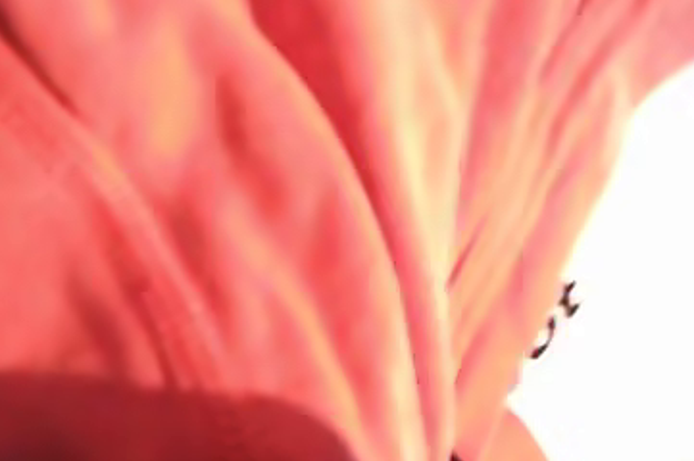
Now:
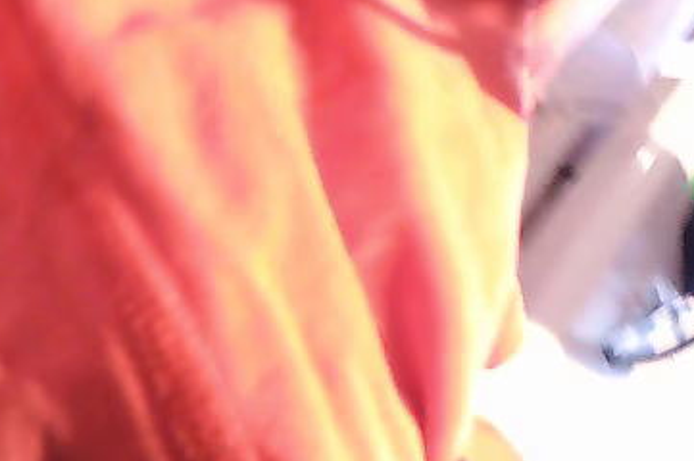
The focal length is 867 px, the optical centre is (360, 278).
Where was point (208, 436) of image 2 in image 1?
moved
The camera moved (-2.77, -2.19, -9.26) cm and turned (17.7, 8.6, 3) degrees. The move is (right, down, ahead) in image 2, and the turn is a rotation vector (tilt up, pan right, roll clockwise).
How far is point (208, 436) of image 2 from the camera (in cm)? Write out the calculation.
Same point in image 1: it moved, so can't triangulate
Depth ≈ 8.4 cm
